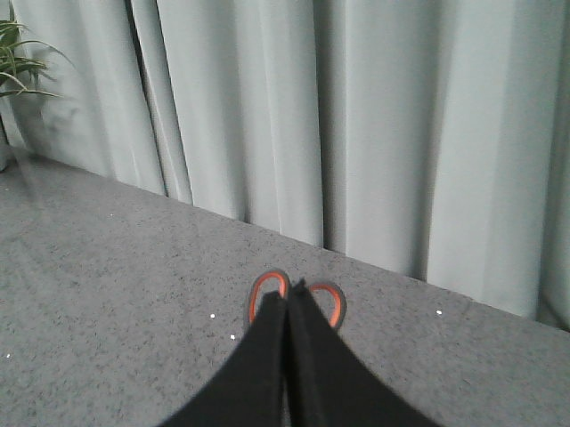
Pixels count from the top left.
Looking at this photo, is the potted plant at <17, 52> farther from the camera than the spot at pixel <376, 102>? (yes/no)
yes
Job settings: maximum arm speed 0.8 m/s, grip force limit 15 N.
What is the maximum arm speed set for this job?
0.8 m/s
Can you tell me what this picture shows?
A pair of scissors with reddish-orange and dark handles lies on a speckled grey surface in front of a pale, ribbed backdrop, with green leaves at the upper left and a dark gripper in the foreground.
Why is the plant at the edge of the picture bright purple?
The plant isn't purple; its leaves are green.
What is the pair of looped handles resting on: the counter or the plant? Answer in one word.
Counter
